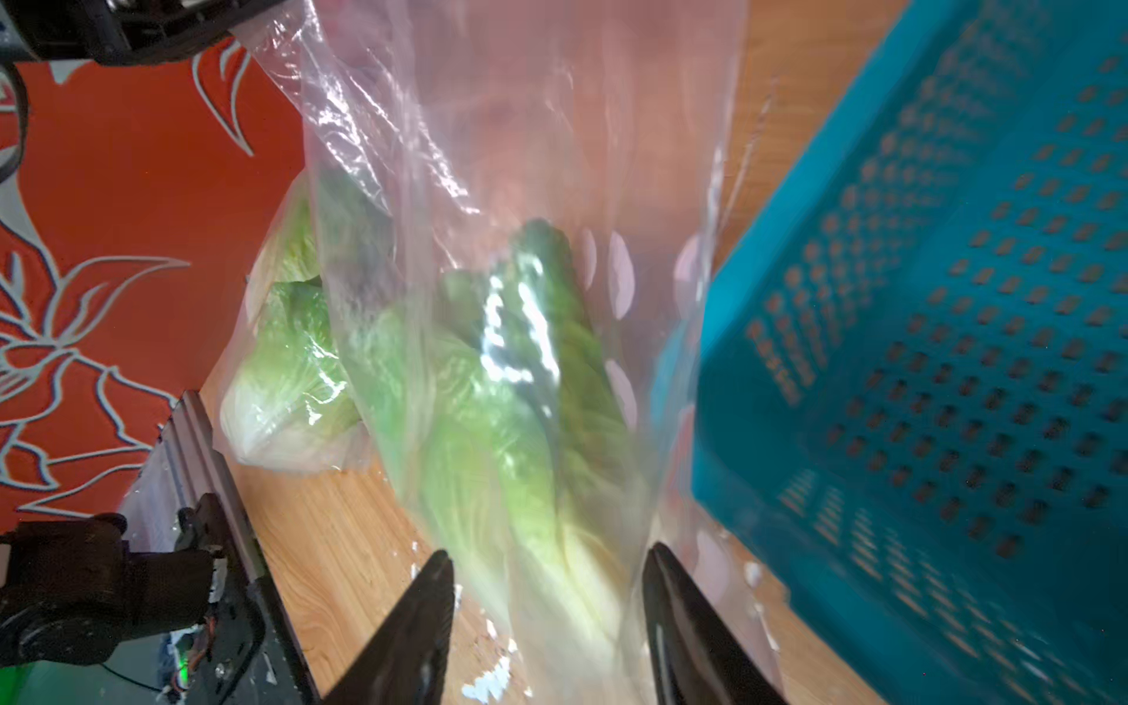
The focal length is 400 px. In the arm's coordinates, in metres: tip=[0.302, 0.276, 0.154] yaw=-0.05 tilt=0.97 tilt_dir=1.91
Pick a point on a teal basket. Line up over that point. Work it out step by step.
Teal basket: at (910, 461)
Where the gripper would land: (680, 547)
Offset right in the image ~ 0.102 m
Offset up in the image ~ 0.034 m
Image right, in the arm's axes = (cos(yaw), sin(yaw)) = (cos(-0.05), sin(-0.05)) = (0.999, -0.050)
Image up, in the arm's axes = (-sin(yaw), cos(yaw)) = (0.050, 0.999)
Move = offset right * image right + offset up * image up = 0.102 * (0.999, -0.050) + 0.034 * (0.050, 0.999) = (0.104, 0.029) m
New position = tip + move = (0.302, 0.276) + (0.104, 0.029) = (0.406, 0.305) m
Length of the move = sqrt(0.104**2 + 0.029**2) = 0.108 m
Lined up to begin with (within 0.02 m)? 0.108 >= 0.02, so no
